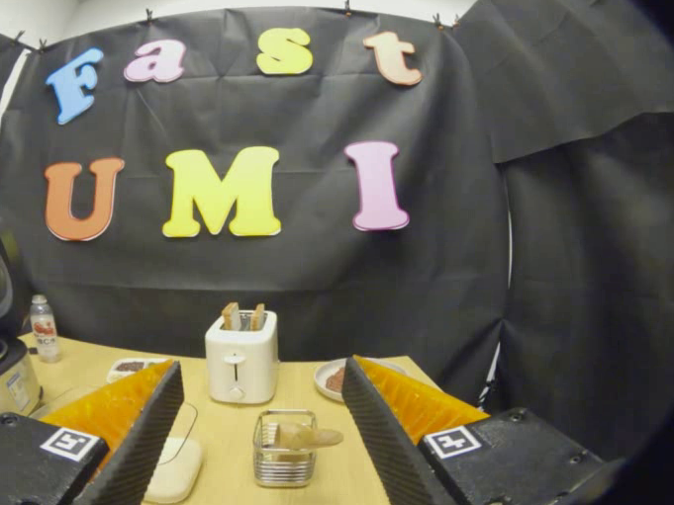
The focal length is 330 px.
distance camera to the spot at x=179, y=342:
86 cm
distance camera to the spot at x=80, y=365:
54 cm
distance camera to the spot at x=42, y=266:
69 cm
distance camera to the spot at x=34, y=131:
65 cm
